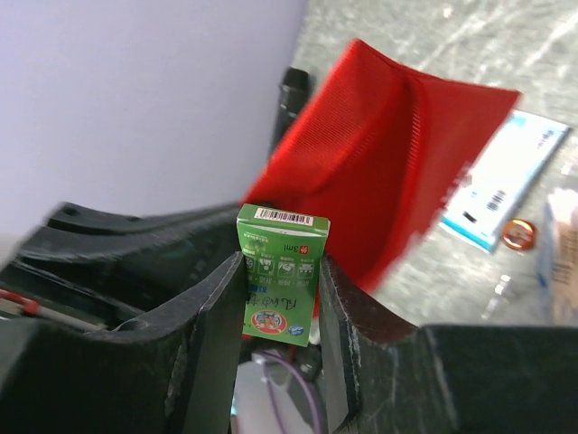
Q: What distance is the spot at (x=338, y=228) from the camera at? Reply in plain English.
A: The estimated depth of the spot at (x=338, y=228) from the camera is 18.2 cm.
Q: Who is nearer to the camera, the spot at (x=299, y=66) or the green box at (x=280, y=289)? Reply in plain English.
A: When the spot at (x=299, y=66) and the green box at (x=280, y=289) are compared by distance to the camera, the closer is the green box at (x=280, y=289).
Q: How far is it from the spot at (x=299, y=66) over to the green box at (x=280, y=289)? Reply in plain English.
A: The estimated distance from the green box at (x=280, y=289) to the spot at (x=299, y=66) is 57.3 cm.
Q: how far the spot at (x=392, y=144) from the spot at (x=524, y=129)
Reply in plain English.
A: The actual distance between the spot at (x=392, y=144) and the spot at (x=524, y=129) is close to 20.9 cm.
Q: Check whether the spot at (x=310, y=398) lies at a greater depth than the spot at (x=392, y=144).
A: yes
